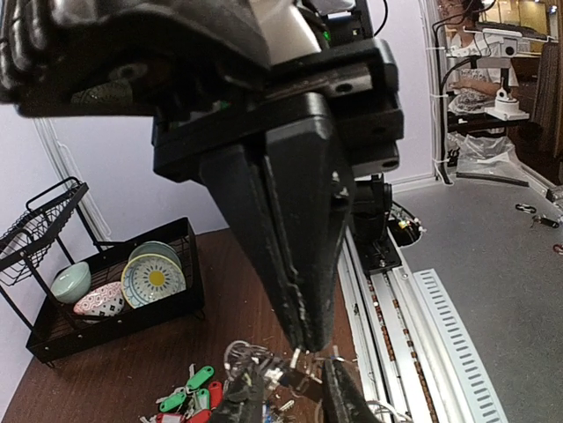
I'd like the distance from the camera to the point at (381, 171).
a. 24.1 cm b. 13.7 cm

b

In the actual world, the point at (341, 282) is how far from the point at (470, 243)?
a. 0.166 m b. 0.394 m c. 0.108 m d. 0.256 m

d

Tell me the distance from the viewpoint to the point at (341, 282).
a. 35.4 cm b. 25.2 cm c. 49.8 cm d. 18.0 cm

c

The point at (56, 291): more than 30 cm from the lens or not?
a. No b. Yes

b

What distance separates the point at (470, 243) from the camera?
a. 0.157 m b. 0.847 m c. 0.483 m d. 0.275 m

c

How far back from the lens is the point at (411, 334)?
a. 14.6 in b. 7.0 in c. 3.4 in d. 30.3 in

a

